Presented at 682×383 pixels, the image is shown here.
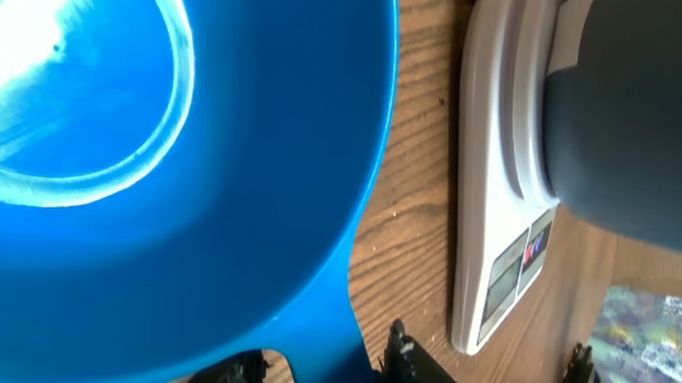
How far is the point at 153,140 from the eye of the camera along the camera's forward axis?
9.0cm

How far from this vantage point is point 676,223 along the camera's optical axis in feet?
0.567

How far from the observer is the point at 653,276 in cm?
90.9

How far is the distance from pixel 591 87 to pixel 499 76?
3.8 cm

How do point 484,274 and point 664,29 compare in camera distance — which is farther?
point 484,274

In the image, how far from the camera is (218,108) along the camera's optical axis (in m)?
0.098

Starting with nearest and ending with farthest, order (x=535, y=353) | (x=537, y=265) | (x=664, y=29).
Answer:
(x=664, y=29) → (x=537, y=265) → (x=535, y=353)

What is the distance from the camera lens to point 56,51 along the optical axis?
0.246 ft

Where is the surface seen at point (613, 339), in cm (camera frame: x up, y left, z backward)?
(-35.3, -65.2, -98.4)

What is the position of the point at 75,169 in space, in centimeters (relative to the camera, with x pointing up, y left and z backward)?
(0.4, 5.2, -7.9)

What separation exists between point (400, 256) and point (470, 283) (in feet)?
0.190

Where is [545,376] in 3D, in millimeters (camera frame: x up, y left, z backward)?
(-212, -235, -470)

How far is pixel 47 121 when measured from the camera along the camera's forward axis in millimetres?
75

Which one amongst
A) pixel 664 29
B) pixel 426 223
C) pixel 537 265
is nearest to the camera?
pixel 664 29

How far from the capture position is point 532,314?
392 millimetres

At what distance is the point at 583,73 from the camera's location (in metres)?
0.179

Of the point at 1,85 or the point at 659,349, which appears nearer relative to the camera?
the point at 1,85

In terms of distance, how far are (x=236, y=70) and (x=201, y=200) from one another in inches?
1.23

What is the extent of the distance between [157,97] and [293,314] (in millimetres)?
56

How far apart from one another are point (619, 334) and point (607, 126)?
1033 millimetres

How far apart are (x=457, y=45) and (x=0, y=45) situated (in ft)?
0.618

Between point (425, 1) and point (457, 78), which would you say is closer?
point (425, 1)

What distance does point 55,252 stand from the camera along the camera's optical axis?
0.242ft
